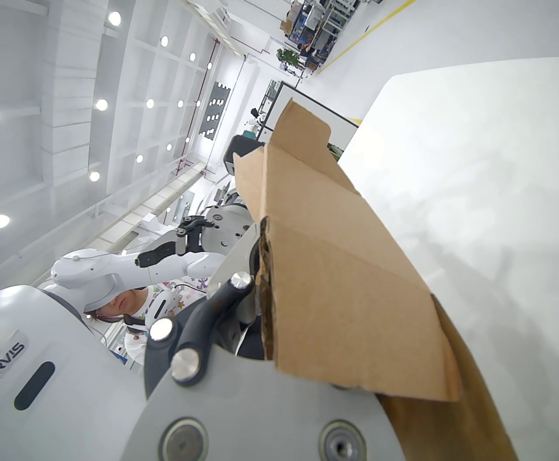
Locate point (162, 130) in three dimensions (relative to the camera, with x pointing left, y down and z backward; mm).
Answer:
(3052, -2345, -5562)

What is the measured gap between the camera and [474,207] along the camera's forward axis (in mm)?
197

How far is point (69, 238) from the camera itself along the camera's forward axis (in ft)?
13.649

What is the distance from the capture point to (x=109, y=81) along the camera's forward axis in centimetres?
377.0

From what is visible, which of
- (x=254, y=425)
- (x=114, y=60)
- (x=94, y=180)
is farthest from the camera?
(x=94, y=180)

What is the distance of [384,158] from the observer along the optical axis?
0.378 metres

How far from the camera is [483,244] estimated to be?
17.8 centimetres

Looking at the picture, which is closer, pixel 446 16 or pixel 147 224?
pixel 446 16

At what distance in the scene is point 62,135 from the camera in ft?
11.374

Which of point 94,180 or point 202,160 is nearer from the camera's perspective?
point 94,180

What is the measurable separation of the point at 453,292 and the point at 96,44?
5404 mm

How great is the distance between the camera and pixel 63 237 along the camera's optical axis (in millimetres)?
4038

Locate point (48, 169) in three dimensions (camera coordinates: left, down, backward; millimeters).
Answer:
(4064, -840, -3445)

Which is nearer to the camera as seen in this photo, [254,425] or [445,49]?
[254,425]

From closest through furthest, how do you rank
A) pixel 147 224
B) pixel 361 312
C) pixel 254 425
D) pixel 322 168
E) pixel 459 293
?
1. pixel 254 425
2. pixel 361 312
3. pixel 322 168
4. pixel 459 293
5. pixel 147 224

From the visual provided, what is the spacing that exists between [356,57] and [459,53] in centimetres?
189.4

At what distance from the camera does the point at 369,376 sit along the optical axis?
5.7cm

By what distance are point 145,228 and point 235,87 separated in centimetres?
451.1

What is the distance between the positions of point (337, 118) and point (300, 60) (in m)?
3.980

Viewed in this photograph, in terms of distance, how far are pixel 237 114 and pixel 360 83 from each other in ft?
14.315

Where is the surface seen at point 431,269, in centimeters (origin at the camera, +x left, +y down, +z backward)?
(-17.4, 5.9, -21.8)

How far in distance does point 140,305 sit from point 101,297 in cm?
41.5

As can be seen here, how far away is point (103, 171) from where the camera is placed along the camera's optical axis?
4.487 meters
